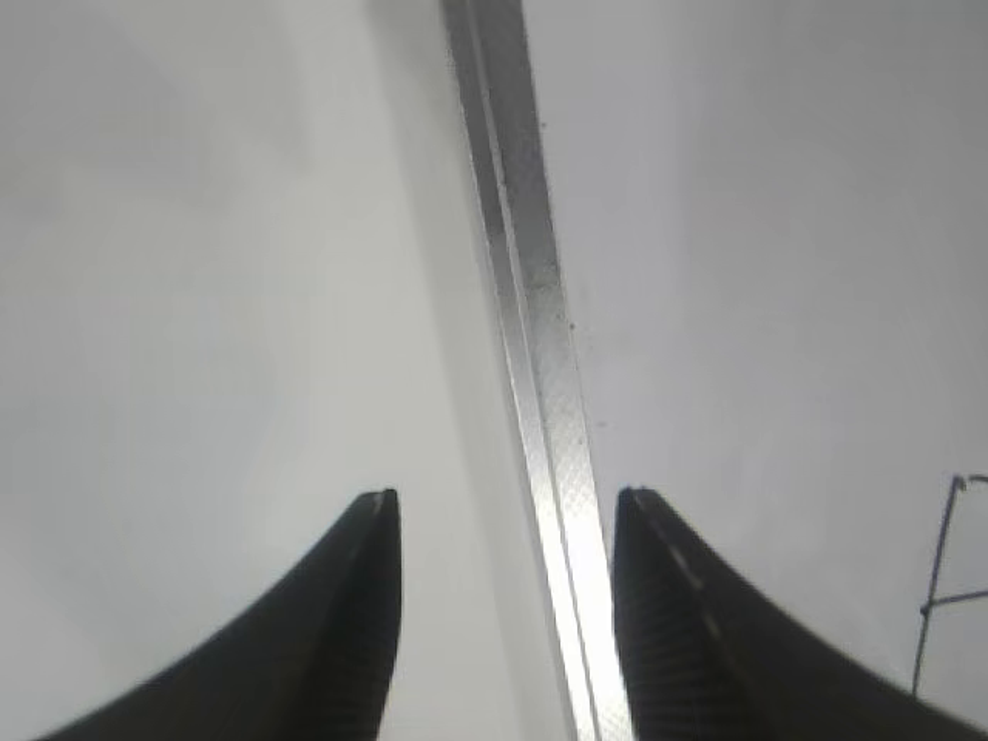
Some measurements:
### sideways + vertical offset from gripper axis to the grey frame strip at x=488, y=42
Left by 0.5 centimetres / up by 7.8 centimetres.

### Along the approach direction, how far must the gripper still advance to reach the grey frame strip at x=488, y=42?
Approx. 8.6 centimetres.

